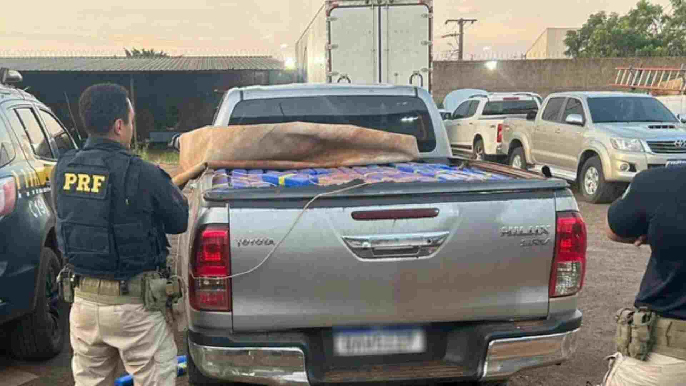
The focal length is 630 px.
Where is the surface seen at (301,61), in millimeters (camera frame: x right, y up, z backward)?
(-1357, 4256, -20250)

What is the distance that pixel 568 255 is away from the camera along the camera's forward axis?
2893mm

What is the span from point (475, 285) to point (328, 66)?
861cm

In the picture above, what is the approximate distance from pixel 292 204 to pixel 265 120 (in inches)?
89.7

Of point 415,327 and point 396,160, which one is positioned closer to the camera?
point 415,327

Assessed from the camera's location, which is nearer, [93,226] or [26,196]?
[93,226]

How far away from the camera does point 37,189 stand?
4.09m

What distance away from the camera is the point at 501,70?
30.0m

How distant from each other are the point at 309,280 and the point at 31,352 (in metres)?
2.54

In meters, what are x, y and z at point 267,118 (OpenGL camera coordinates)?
(-0.59, 0.58, -4.87)

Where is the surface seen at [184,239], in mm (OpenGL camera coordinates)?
(-800, -237, -3164)

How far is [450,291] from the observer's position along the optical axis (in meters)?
2.81

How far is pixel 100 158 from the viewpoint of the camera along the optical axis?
8.52ft

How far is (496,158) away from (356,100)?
34.6ft

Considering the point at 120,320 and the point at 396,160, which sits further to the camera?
the point at 396,160

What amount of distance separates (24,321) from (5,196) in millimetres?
963

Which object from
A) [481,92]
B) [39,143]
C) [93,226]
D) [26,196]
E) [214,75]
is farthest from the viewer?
[214,75]

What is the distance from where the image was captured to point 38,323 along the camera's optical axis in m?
4.08

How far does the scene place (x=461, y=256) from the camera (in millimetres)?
2766

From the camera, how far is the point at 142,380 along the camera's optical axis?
2.71m

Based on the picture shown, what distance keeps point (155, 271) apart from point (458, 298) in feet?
4.41

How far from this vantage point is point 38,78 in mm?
24188

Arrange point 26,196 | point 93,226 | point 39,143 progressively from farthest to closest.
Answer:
1. point 39,143
2. point 26,196
3. point 93,226
